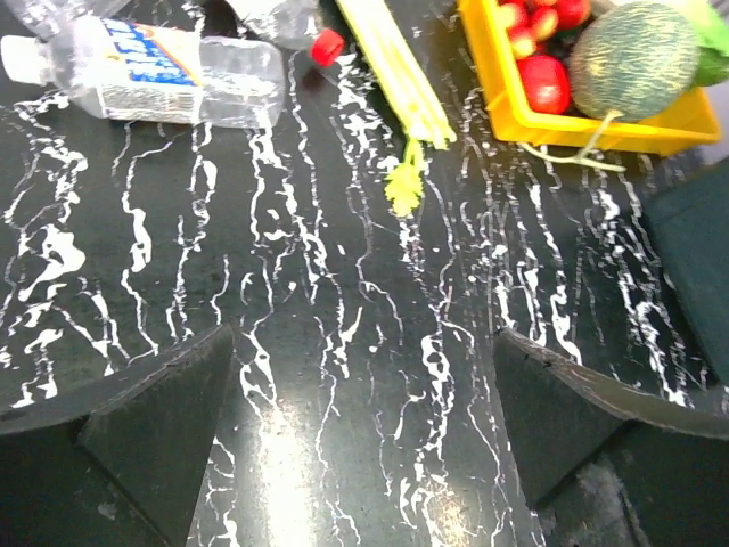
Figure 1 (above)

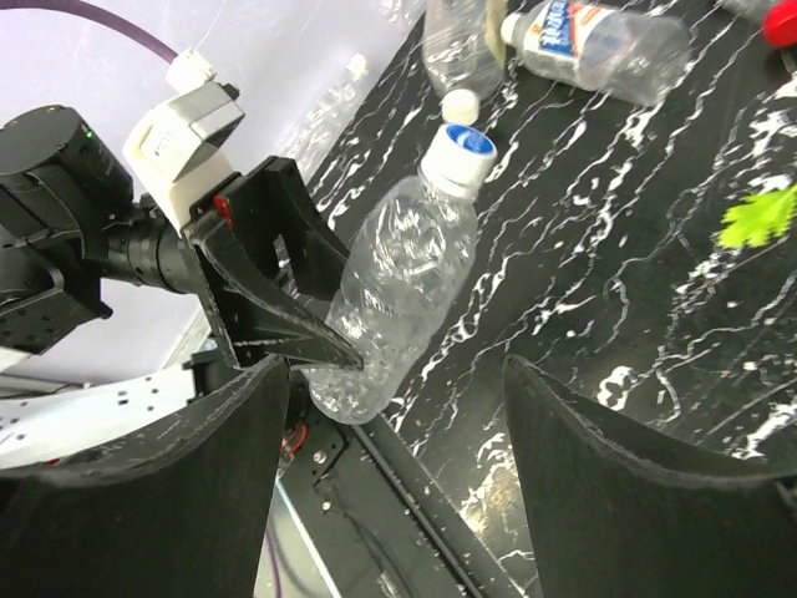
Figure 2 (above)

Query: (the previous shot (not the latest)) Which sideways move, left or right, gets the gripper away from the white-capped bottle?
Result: right
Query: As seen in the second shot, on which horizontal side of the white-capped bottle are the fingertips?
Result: left
